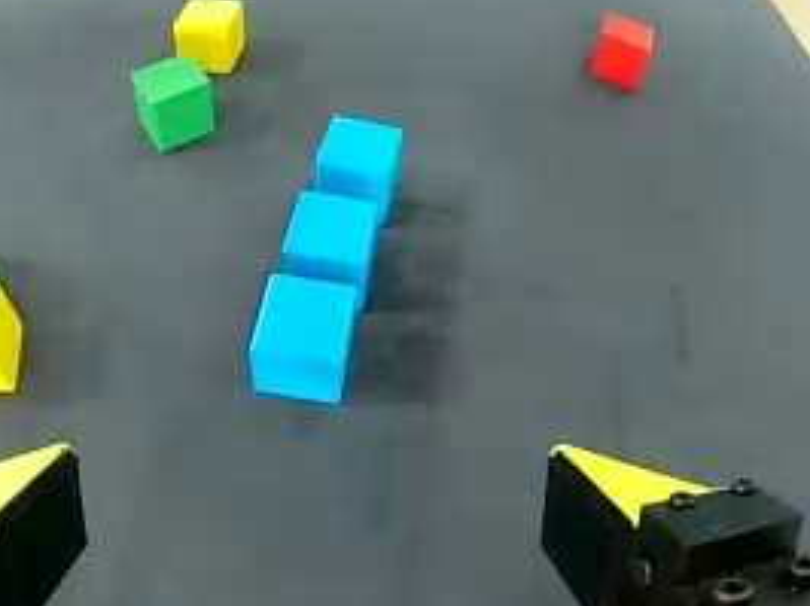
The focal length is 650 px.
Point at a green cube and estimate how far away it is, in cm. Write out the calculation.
Position in the image: (172, 86)
Opposite edges: (138, 114), (210, 90)
Span in pixels = sqrt((210 - 138)^2 + (114 - 90)^2) = 76 px
True span ≈ 3.5 cm
Depth = focal length * true span / span in pixels = 650 * 3.5 / 76 = 29.9 cm
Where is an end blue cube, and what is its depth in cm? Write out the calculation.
Position in the image: (306, 321)
Opposite edges: (292, 398), (311, 281)
Span in pixels = sqrt((311 - 292)^2 + (398 - 281)^2) = 119 px
True span ≈ 4.0 cm
Depth = focal length * true span / span in pixels = 650 * 4.0 / 119 = 21.8 cm
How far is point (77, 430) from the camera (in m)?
0.20
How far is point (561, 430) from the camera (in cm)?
20.7
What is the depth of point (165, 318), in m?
0.23
